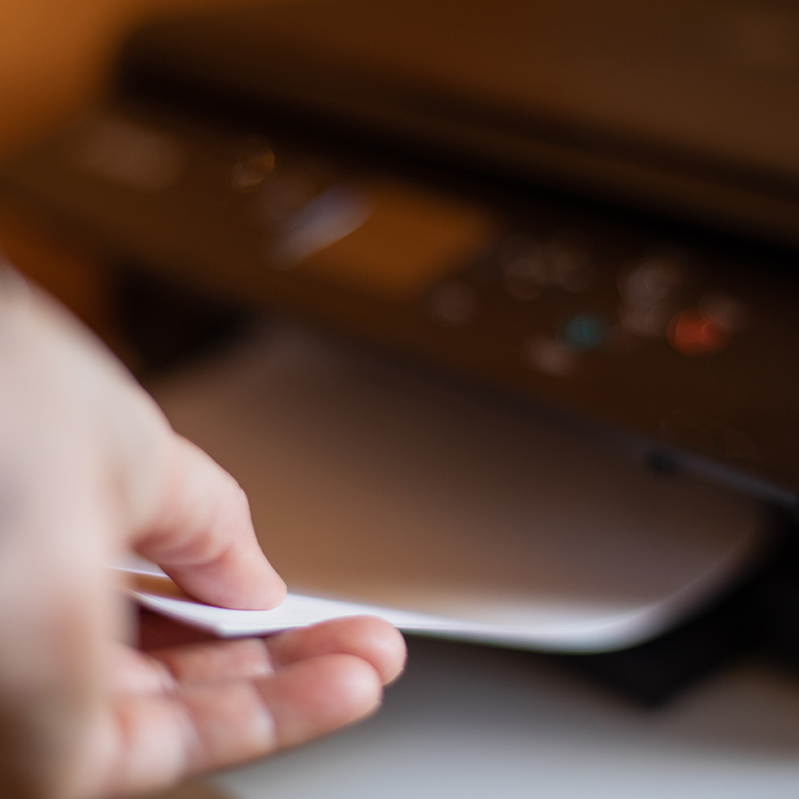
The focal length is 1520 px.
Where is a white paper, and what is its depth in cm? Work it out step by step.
Position in the image: (446, 506)
Endpoints: (159, 401), (733, 579)
Size in pixels = √((733 - 159)² + (579 - 401)²) = 601 px
True size ≈ 18.0 cm
Depth = focal length × true size / size in pixels = 1520 × 18.0 / 601 = 45.5 cm
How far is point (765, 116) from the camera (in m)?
0.450
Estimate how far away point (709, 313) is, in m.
0.409
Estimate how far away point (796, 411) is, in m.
0.365
